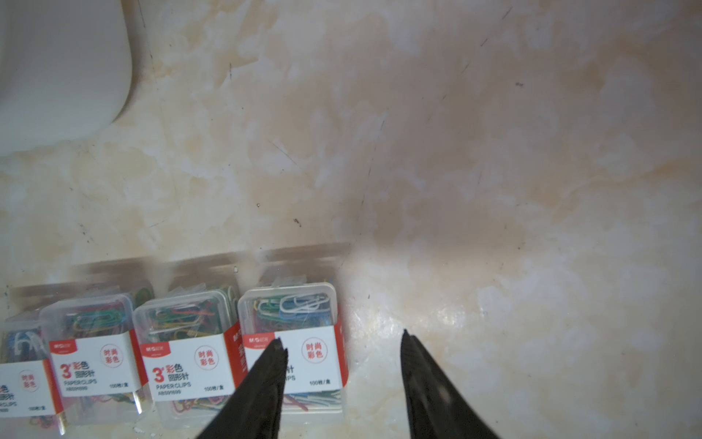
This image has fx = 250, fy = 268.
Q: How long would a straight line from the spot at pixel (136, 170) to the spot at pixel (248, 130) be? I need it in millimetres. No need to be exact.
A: 76
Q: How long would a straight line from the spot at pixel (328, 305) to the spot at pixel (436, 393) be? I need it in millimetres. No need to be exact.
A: 68
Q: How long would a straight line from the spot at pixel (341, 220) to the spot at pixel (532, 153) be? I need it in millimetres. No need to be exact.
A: 107
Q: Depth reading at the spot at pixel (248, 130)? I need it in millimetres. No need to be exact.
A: 142
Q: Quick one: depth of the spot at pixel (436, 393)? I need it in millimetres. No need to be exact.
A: 66
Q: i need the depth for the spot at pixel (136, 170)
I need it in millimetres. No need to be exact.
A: 151
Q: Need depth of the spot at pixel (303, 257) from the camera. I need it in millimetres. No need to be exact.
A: 146
